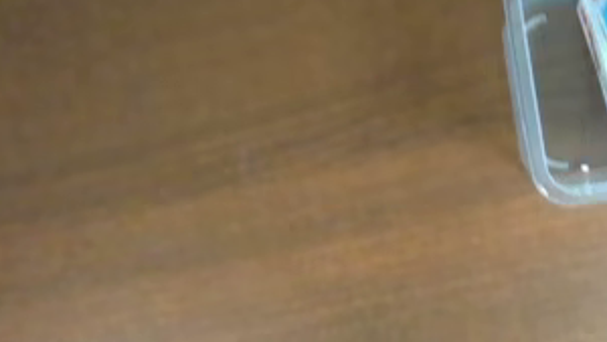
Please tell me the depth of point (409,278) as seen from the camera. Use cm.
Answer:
43.0 cm
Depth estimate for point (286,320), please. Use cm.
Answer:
44.4 cm
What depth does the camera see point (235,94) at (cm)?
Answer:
45.0 cm
